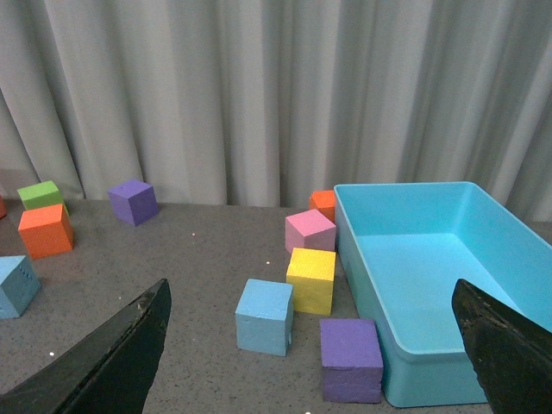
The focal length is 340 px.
Which object, the spot at pixel [6, 132] or the spot at pixel [483, 378], has more distance to the camera?
Answer:
The spot at pixel [6, 132]
Give me the range from the camera to the spot at pixel [8, 329]. (Unit: centimetres)
Answer:
43.7 cm
Is the spot at pixel [139, 90] at less than 90 cm from the camera?
Answer:
Yes
depth check: the spot at pixel [33, 149] beyond the spot at pixel [80, 280]?
Answer:
Yes
Quick check: how far is the spot at pixel [8, 329] from the spot at pixel [80, 280], in centimetres?
Answer:
10.4 cm
How far away from the viewer does the spot at pixel [443, 153] sit, in centimetres?
Answer:
67.1 cm
Please estimate how far the spot at pixel [443, 153] lies from the spot at pixel [483, 378]. (Unit: centimetres)
Answer:
66.5 cm
I'm wondering how far the spot at pixel [139, 90] is from the spot at pixel [6, 132]. (Unit: centimetres)
Answer:
27.5 cm
